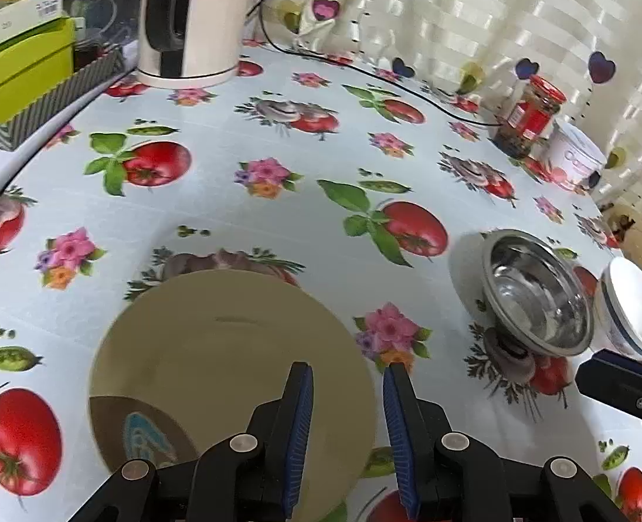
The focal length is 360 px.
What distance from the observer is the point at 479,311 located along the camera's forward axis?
0.279 meters

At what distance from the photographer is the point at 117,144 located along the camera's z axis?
303 millimetres

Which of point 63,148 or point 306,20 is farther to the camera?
point 306,20

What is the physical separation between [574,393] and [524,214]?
0.233 m

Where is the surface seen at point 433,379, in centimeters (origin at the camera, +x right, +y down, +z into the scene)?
(7.7, 8.1, 23.0)

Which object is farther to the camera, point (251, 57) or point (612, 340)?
point (251, 57)

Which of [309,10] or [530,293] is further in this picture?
[309,10]

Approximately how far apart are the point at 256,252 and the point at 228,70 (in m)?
0.297

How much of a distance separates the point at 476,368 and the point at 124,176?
1.088ft

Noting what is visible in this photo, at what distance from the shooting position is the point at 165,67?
0.362 meters

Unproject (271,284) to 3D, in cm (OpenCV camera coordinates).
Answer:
(-2.9, 1.4, 21.1)

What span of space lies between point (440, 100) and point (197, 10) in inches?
16.68

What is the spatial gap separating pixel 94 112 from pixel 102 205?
16.4 cm

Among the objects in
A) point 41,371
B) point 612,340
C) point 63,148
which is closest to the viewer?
point 41,371

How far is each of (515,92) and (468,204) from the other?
1.111ft

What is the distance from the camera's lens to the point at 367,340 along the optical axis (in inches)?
9.40

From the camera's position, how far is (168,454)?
14.4cm

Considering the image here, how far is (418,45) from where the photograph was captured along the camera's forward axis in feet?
1.678

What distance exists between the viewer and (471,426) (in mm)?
213

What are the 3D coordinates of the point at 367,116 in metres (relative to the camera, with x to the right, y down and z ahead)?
(0.059, -0.189, 0.442)

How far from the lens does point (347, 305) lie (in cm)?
25.2

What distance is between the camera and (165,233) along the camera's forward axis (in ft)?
0.833

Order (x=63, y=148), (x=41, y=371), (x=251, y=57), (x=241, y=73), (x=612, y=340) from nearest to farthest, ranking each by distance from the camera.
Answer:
1. (x=41, y=371)
2. (x=612, y=340)
3. (x=63, y=148)
4. (x=241, y=73)
5. (x=251, y=57)
